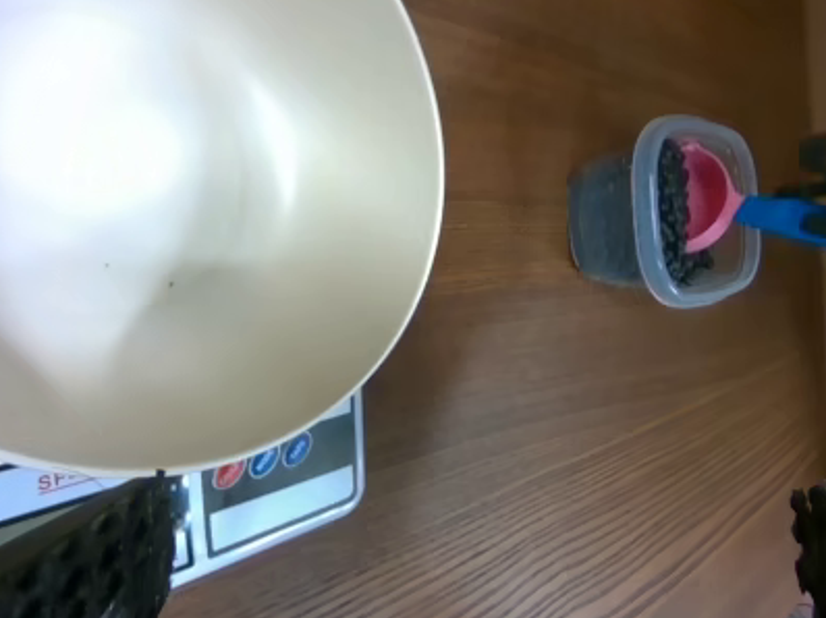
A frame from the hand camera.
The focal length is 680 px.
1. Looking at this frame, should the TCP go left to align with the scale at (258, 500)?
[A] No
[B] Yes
[B]
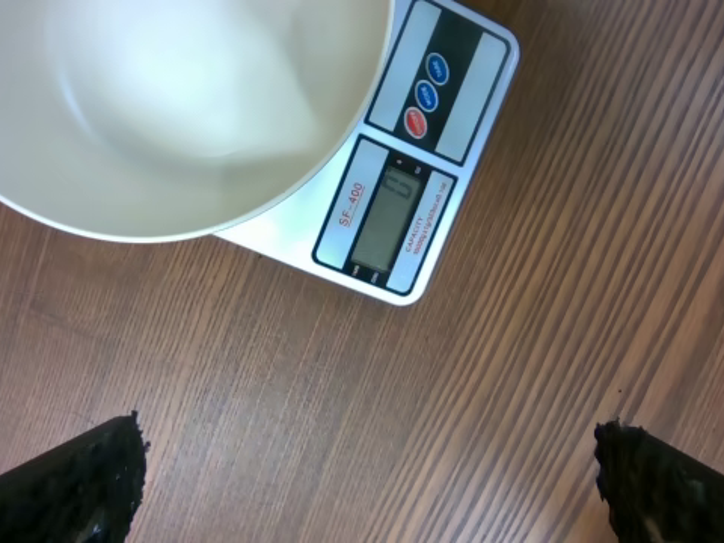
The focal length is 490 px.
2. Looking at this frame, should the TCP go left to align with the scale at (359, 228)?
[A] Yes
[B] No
[A]
